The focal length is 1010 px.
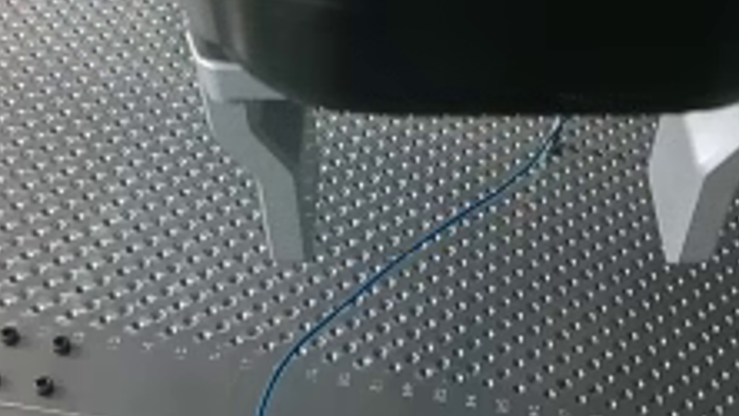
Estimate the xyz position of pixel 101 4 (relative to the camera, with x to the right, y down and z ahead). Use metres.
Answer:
(-0.223, -0.169, 0.855)

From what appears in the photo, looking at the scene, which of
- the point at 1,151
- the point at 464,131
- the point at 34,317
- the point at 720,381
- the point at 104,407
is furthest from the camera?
the point at 464,131

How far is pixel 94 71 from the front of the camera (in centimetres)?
79.1

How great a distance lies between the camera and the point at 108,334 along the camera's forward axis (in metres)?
0.616

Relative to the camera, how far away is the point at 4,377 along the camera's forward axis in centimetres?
58.4

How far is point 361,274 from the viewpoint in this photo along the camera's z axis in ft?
2.239

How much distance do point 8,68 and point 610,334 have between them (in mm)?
486

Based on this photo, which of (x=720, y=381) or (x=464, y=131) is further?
(x=464, y=131)

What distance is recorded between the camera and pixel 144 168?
723 mm

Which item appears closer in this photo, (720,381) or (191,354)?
(191,354)

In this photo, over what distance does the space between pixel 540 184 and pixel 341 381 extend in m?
0.252

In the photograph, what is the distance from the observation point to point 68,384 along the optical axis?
1.925 feet

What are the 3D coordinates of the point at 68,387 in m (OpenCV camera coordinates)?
(-0.171, 0.102, 0.586)

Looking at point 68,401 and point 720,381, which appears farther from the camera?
point 720,381

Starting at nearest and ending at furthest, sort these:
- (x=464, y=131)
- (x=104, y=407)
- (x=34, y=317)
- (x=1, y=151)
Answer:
(x=104, y=407), (x=34, y=317), (x=1, y=151), (x=464, y=131)

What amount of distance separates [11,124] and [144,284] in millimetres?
179

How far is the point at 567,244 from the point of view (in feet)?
2.409

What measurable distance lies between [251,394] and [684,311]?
0.311 meters

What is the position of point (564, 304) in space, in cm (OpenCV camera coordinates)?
(13.4, 6.6, 69.0)

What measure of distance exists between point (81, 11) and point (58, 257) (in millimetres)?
273

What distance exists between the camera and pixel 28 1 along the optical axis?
2.758 feet

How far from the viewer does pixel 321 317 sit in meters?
0.655

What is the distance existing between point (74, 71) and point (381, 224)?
0.886 feet
